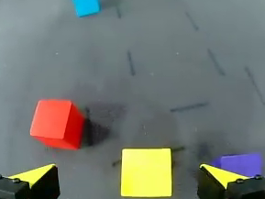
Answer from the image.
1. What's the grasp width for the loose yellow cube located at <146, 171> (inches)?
Roughly 1.2 in.
